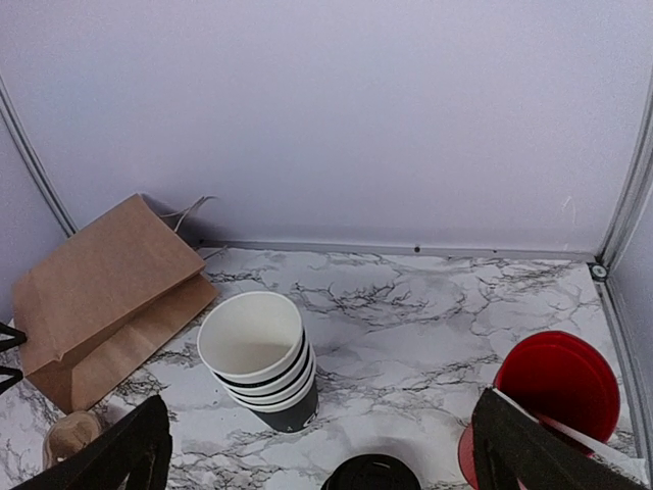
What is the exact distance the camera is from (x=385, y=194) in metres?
0.518

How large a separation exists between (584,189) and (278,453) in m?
0.545

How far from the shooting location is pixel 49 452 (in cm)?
30.3

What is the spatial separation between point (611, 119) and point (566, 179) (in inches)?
4.45

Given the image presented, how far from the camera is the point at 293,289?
0.526 m

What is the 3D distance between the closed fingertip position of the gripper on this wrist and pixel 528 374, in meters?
0.248

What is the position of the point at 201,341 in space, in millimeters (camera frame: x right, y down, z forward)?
(-97, 82, 273)

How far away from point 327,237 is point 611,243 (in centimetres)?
49.4

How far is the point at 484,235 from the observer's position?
51.9 cm

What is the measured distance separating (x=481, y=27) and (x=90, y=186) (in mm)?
786

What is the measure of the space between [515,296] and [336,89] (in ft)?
1.232

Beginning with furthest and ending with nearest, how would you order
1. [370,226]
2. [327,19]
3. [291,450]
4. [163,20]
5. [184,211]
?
1. [184,211]
2. [370,226]
3. [163,20]
4. [327,19]
5. [291,450]

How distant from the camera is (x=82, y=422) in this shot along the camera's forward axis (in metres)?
0.340

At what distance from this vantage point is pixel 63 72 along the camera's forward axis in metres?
0.487

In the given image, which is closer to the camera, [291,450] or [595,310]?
[291,450]

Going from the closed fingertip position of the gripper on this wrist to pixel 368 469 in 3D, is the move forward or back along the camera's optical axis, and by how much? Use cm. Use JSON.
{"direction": "forward", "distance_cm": 18.6}

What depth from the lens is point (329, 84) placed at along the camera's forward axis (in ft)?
1.403

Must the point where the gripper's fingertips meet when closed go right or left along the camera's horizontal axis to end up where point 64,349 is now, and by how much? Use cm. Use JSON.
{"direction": "left", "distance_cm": 32.3}

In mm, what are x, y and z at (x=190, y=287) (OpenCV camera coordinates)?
(-191, 67, 500)

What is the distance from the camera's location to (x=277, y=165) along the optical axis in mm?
530

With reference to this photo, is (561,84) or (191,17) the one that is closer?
(561,84)

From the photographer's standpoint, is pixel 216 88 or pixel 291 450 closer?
pixel 291 450

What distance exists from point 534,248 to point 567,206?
94mm

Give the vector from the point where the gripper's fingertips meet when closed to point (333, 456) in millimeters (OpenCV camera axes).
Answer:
(15, 176, 233)

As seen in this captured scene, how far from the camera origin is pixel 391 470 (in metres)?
0.276

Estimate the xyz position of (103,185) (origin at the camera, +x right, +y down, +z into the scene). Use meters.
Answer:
(-0.462, -0.123, 0.655)

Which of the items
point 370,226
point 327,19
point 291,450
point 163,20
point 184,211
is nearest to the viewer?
point 291,450
